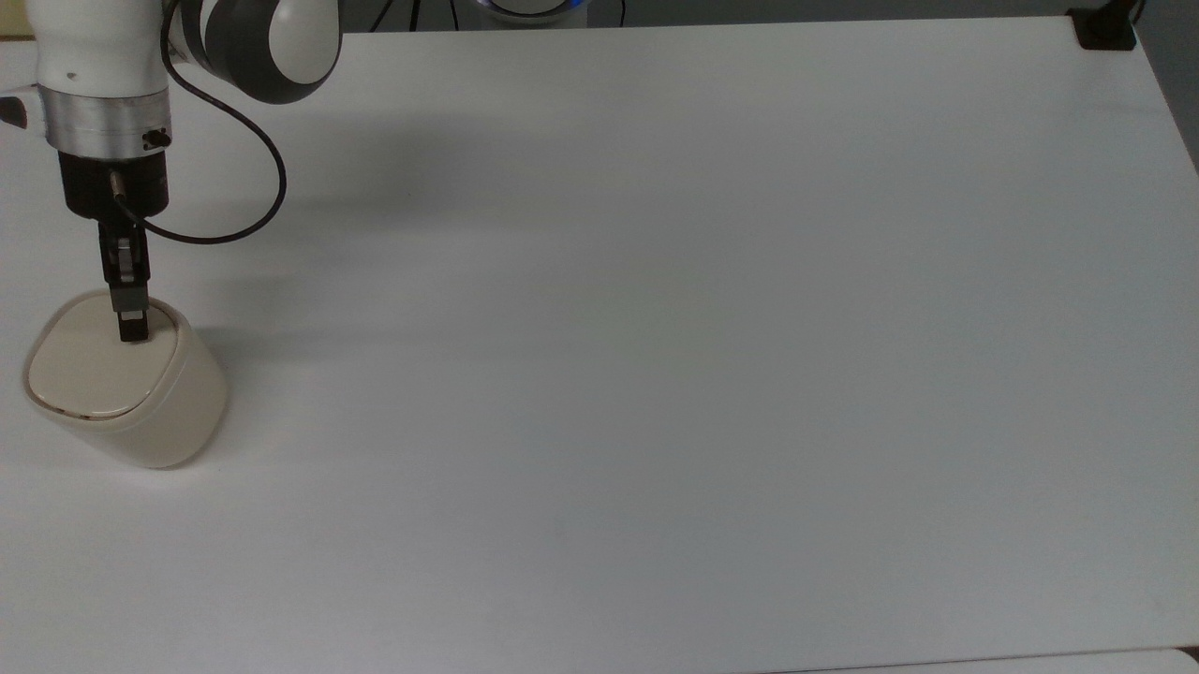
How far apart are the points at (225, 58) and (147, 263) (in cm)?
20.2
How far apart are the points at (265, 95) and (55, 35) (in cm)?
13.7
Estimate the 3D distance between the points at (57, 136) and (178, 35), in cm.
11.5
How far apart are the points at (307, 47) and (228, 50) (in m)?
0.055
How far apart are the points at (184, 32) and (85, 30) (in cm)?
6.9
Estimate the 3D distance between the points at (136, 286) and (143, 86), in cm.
15.7
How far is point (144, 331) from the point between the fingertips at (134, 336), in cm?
1.4
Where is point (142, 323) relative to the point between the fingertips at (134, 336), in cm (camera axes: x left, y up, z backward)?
-1.3, 1.2, 1.0
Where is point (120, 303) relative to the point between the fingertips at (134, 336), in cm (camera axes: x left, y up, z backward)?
-1.7, 2.7, 5.1
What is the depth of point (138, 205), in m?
0.660
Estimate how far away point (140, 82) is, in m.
0.616
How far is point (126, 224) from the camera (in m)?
0.661
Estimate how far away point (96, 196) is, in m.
0.643
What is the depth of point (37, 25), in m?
0.578
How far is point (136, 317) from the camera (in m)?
0.727
